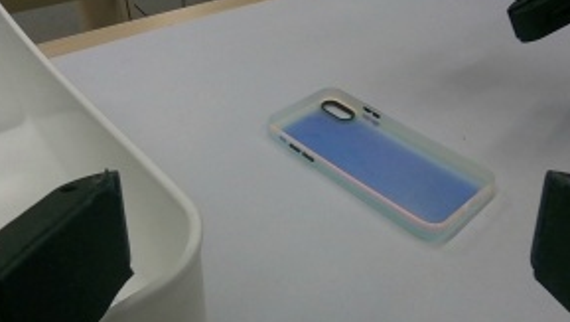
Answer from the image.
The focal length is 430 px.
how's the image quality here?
it's a bit soft and grainy, but the main things are still easy to make out.
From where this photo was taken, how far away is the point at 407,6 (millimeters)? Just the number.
536
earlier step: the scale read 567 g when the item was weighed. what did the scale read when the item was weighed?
567 g
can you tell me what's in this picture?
a phone case with a bluish back lies on a pale tabletop next to a white bin, with dark gripper parts showing at the edges.
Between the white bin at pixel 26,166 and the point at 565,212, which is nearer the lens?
point at 565,212
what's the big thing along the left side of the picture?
it's a white bin with a rounded corner.
